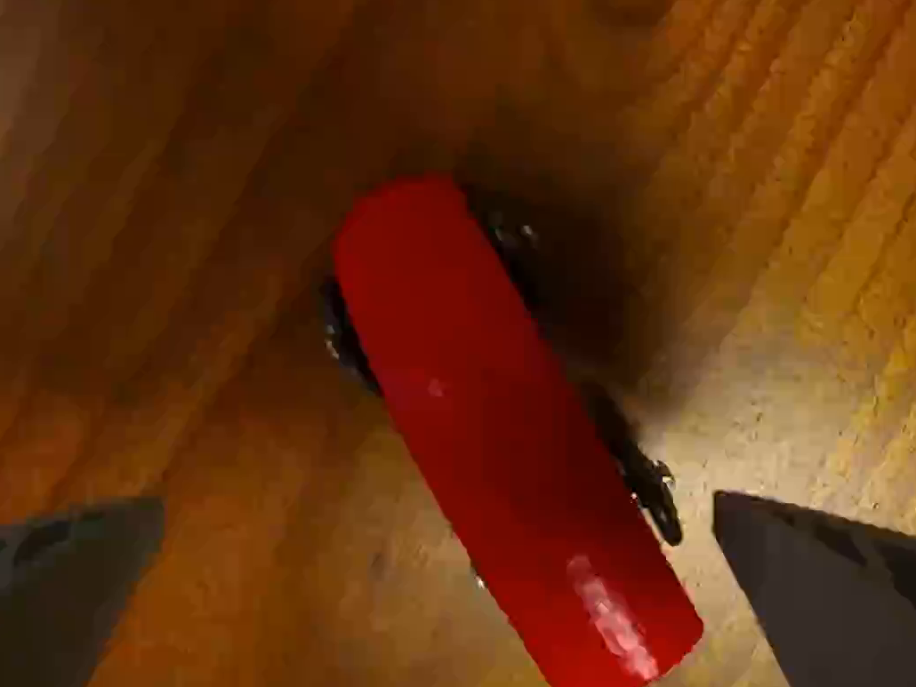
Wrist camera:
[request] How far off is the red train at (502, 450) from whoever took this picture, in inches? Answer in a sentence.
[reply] The depth of the red train at (502, 450) is 4.1 inches.
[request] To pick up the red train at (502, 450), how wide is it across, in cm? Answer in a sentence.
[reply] The width across the red train at (502, 450) works out to 2.3 centimetres.
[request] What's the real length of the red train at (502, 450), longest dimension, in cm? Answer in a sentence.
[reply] The longest measurement of the red train at (502, 450) is around 7.5 centimetres.
